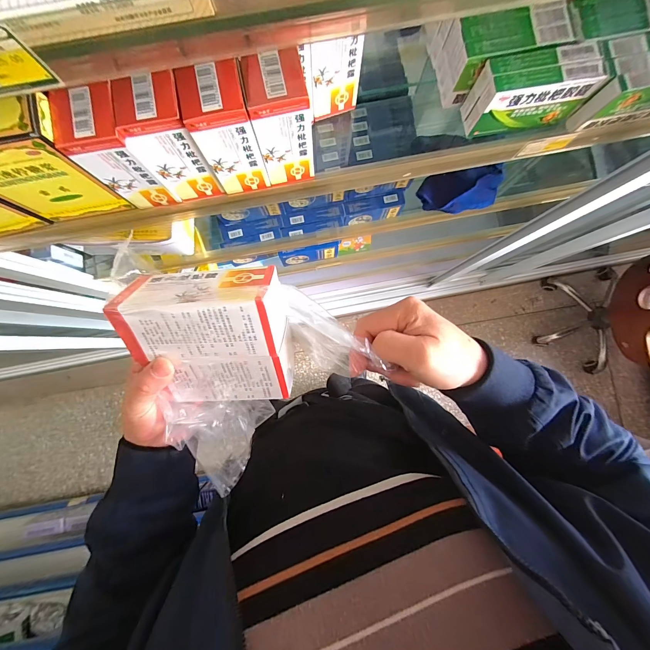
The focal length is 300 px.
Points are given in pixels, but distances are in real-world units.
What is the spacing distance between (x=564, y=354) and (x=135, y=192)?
1763mm

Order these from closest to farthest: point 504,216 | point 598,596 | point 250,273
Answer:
point 598,596, point 250,273, point 504,216

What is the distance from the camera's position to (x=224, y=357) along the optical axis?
25.6cm

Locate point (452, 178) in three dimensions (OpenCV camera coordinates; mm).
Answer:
(232, -267, 546)

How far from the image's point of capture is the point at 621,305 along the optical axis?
38.36 inches

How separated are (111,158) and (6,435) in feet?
5.738

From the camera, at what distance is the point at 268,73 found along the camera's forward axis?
0.269m

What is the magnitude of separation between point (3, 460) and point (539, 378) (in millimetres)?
2005

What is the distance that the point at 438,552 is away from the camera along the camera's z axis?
0.176 metres

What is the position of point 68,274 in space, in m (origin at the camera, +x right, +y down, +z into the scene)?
(-0.466, -0.092, 0.545)

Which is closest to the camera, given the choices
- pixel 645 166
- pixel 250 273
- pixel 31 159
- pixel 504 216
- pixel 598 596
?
pixel 598 596

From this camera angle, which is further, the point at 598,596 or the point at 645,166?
the point at 645,166

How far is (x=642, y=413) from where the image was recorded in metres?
1.429

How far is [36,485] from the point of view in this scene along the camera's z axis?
1.274 m

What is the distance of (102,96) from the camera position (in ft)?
0.891

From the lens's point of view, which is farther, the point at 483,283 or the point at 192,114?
the point at 483,283

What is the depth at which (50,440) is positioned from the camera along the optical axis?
4.349ft

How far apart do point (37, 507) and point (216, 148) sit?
1.791 m

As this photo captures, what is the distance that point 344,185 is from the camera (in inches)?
16.34

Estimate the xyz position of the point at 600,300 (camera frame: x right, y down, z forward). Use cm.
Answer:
(120.5, -10.5, 131.1)

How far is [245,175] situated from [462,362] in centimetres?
31.6

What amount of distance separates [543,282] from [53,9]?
5.324ft

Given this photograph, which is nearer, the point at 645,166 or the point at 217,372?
the point at 217,372
